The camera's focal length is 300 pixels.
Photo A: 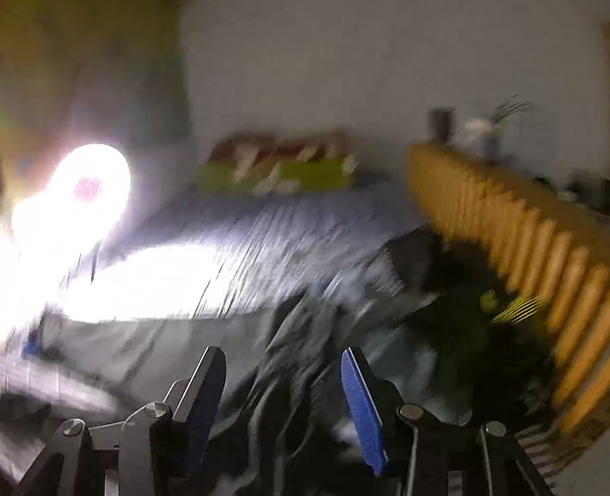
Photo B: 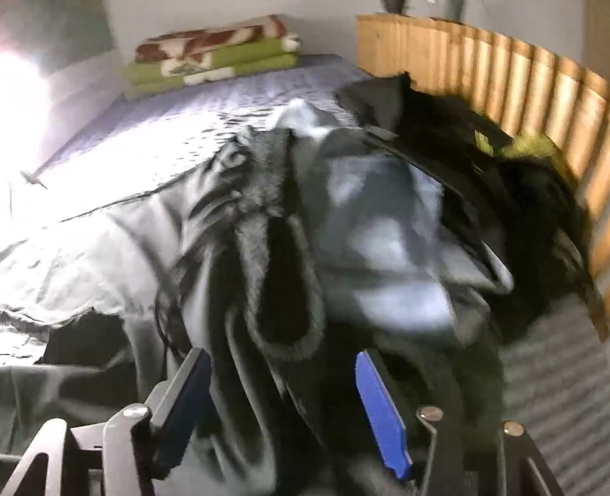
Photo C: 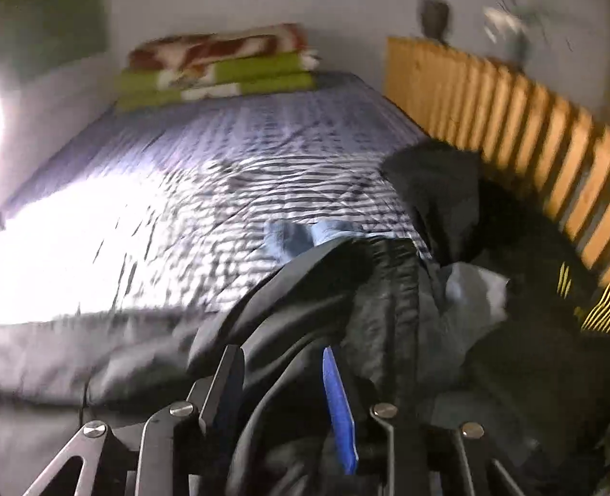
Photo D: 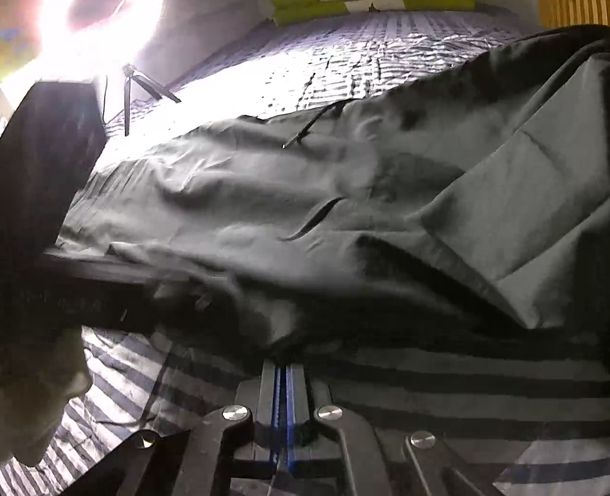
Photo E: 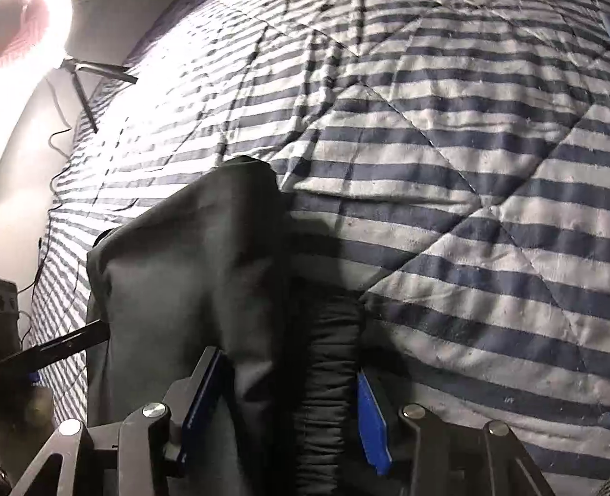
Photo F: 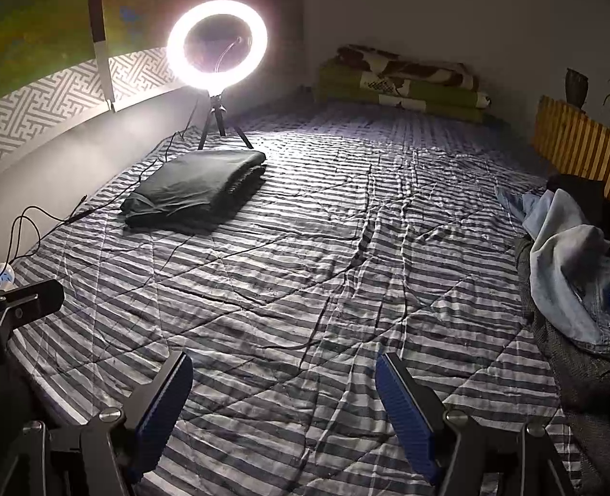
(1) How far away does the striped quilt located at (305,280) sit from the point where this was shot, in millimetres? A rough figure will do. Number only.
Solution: 387
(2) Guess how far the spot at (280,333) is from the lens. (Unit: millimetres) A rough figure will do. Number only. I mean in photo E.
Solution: 109
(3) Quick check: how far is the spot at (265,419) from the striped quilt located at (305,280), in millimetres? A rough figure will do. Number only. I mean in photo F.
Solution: 189
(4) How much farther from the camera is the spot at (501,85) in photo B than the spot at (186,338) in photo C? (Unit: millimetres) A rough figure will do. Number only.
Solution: 121
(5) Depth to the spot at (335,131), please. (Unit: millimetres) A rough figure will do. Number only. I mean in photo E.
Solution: 155
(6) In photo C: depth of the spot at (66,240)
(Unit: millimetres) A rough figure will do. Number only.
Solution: 416
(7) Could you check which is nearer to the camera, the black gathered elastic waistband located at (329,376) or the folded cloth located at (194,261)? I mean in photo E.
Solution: black gathered elastic waistband
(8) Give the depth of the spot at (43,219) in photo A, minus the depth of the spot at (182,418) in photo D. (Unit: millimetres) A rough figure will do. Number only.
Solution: 527
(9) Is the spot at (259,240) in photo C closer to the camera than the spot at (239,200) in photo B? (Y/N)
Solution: N
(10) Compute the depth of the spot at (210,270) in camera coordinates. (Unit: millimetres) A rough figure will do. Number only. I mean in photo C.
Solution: 351
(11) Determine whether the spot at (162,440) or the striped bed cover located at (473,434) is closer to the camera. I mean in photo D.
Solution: spot at (162,440)
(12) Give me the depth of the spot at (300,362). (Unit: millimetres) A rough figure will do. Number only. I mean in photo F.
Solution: 295
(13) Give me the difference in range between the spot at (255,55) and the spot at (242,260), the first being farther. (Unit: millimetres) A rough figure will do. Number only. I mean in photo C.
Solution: 570
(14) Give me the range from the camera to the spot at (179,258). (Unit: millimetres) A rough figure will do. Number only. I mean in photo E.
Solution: 131
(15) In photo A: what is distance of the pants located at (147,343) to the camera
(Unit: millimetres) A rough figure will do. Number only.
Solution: 577
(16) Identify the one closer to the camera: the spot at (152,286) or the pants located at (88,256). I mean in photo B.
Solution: spot at (152,286)
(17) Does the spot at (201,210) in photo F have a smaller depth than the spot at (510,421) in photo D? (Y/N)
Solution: N
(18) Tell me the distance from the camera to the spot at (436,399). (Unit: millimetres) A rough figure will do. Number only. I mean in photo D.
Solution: 132
